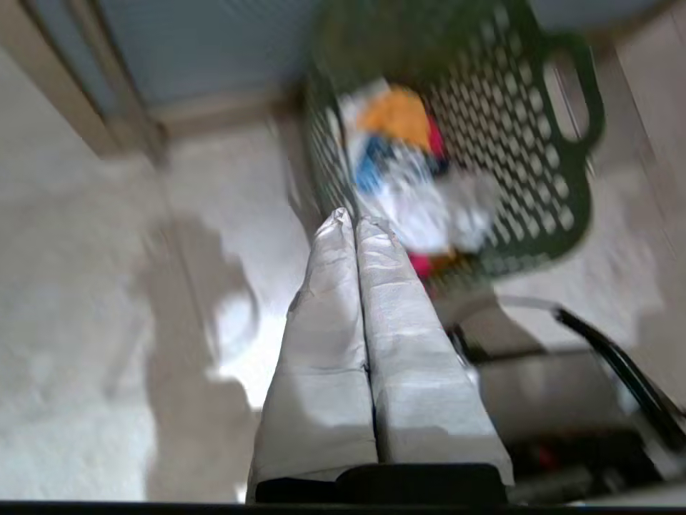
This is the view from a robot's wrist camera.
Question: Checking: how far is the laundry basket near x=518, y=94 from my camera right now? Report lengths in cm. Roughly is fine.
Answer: 63

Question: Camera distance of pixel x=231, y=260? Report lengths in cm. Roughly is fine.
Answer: 80

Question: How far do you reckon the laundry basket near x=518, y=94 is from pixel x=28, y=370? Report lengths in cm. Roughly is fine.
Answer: 84

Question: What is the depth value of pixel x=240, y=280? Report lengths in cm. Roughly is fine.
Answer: 80

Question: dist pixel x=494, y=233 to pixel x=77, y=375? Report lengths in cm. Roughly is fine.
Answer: 70

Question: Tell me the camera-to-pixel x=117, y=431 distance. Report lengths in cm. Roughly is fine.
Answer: 73

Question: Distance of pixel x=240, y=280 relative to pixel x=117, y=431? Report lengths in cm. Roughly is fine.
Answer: 32

